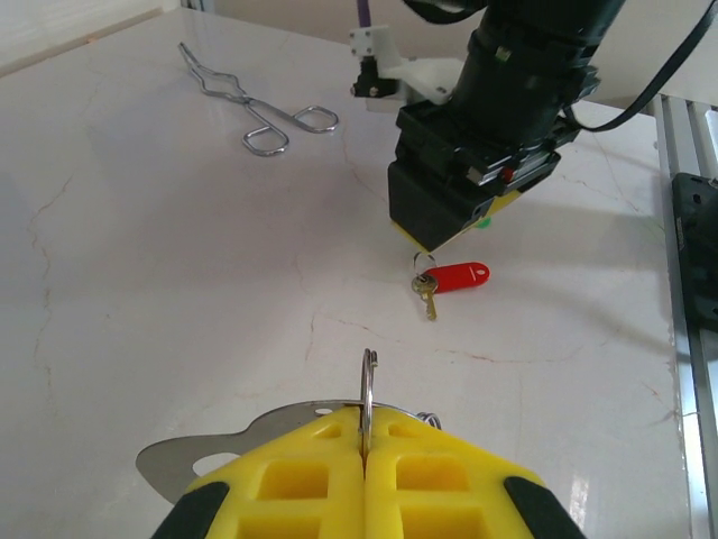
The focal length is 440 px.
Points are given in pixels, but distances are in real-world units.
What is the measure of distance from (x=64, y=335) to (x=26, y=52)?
47.3cm

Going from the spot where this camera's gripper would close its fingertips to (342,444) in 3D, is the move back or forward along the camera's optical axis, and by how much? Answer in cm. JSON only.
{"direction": "back", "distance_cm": 1.7}

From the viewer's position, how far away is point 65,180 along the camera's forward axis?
37.5 cm

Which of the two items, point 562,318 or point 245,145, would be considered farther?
point 245,145

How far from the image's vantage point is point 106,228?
13.27 inches

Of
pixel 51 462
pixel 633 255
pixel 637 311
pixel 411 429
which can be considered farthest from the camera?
pixel 633 255

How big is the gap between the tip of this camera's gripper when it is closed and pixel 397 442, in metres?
0.019

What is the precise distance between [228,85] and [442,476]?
52.5 cm

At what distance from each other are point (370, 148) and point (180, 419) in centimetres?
30.1

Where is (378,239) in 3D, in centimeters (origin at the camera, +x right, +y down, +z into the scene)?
(1.5, -2.3, 34.7)

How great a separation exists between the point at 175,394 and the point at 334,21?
63.5cm

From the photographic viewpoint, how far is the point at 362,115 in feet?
1.577

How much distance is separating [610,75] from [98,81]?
638 millimetres

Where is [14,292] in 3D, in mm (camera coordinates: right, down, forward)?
(-230, 16, 290)

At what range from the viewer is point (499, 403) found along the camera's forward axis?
0.256 meters

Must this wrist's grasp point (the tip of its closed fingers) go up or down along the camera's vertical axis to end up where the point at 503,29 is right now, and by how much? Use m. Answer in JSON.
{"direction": "up", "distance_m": 0.144}

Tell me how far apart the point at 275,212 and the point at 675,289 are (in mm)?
315

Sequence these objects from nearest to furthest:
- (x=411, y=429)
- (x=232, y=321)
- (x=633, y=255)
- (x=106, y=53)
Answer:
1. (x=411, y=429)
2. (x=232, y=321)
3. (x=633, y=255)
4. (x=106, y=53)

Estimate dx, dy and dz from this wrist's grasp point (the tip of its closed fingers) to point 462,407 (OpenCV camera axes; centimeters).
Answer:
(5.8, 4.5, 16.1)

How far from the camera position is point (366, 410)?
8.4cm

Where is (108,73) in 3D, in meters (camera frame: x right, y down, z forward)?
(-0.297, -0.231, 0.516)

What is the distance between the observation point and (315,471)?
0.072 m

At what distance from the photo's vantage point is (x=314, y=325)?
28.7 cm

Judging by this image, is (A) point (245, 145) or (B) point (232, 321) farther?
(A) point (245, 145)

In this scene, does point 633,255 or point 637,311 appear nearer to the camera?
point 637,311

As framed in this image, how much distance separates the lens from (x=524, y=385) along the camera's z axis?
26.6 cm

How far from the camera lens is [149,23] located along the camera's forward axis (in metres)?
0.632
